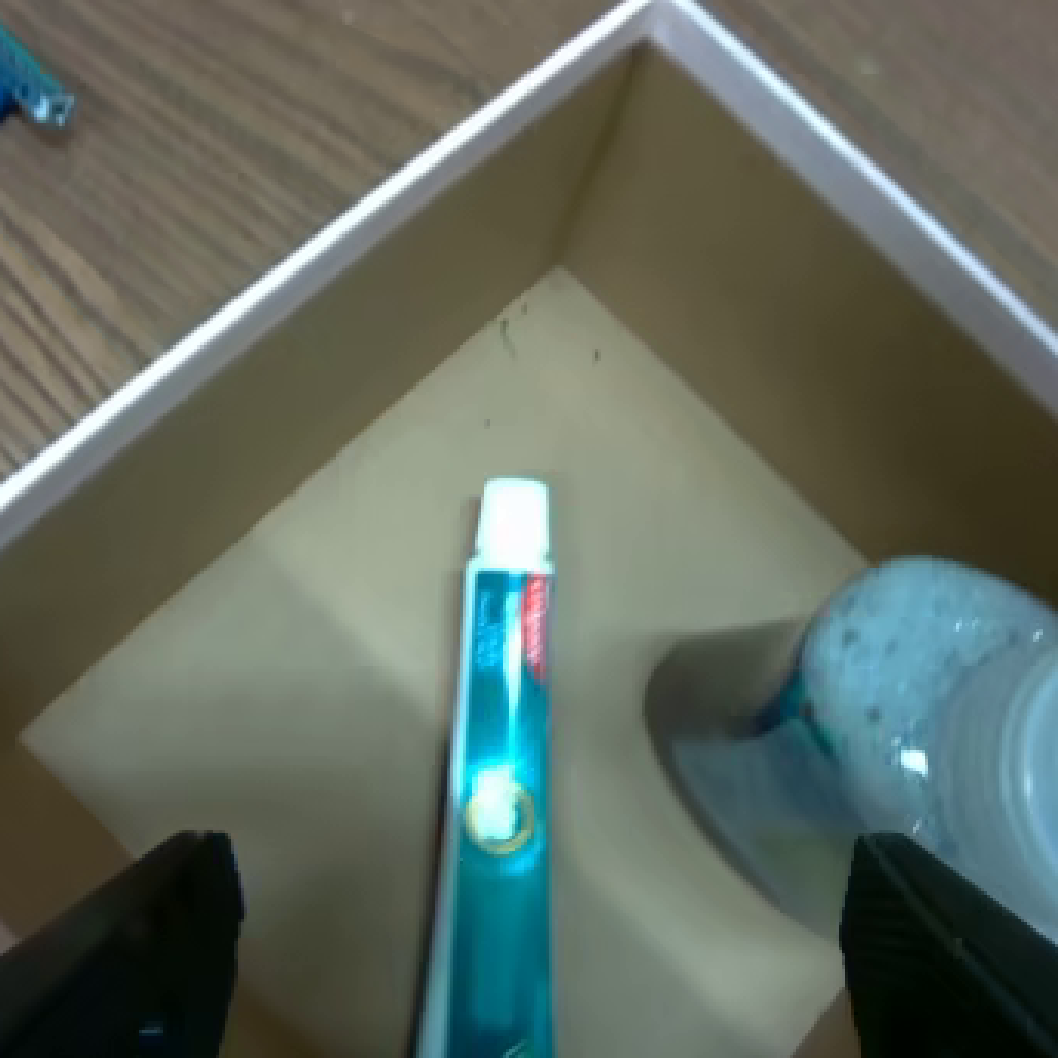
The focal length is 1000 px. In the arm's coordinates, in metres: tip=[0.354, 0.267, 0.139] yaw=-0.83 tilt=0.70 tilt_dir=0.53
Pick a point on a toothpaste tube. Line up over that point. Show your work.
Toothpaste tube: at (488, 982)
Spot straight below the gripper: (415, 828)
Error right in the image: about 0.014 m
Error up in the image: about -0.031 m
Image right, in the arm's axes = (cos(yaw), sin(yaw)) = (cos(-0.83), sin(-0.83)) = (0.675, -0.738)
Image up, in the arm's axes = (-sin(yaw), cos(yaw)) = (0.738, 0.675)
Move = error right * image right + error up * image up = 0.014 * (0.675, -0.738) + (-0.031) * (0.738, 0.675) = (-0.013, -0.031) m
New position = tip + move = (0.354, 0.267) + (-0.013, -0.031) = (0.341, 0.236) m
Distance to move = sqrt((-0.013)^2 + (-0.031)^2) = 0.034 m
Lined up to begin with (within 0.02 m)? 0.034 >= 0.02, so no
